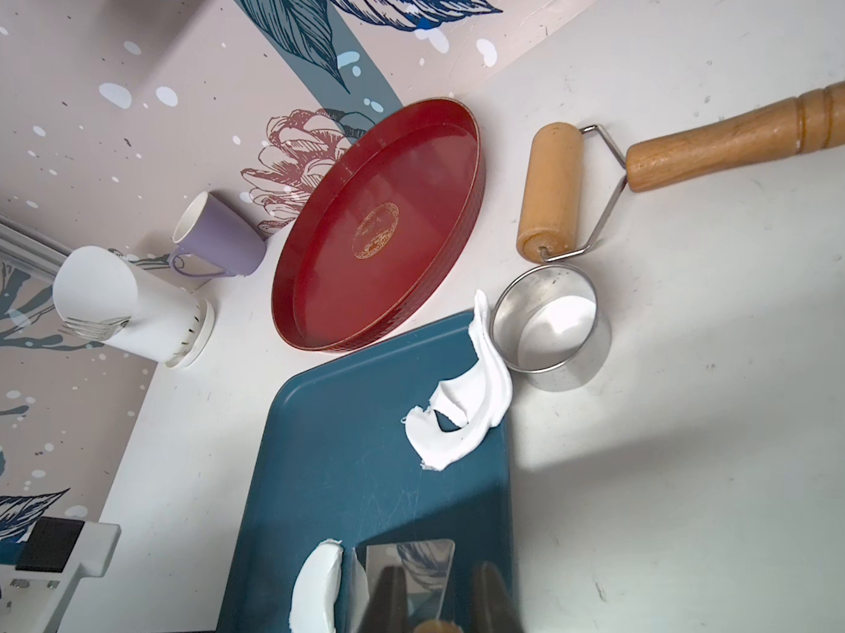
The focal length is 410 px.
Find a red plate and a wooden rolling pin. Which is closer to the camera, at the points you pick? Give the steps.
Red plate: at (379, 235), depth ≈ 45.4 cm
Wooden rolling pin: at (813, 122), depth ≈ 20.9 cm
Compare the depths: 20.9 < 45.4
Answer: wooden rolling pin
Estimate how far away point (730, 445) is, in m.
0.197
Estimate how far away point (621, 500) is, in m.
0.214
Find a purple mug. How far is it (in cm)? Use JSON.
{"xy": [214, 235], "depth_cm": 57.3}
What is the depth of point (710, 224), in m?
0.244
